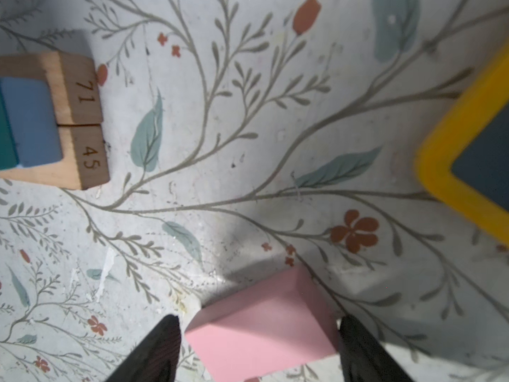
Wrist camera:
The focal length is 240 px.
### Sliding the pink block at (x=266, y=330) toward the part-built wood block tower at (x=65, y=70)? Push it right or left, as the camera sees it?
left

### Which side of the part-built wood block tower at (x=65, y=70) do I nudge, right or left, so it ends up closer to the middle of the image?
left

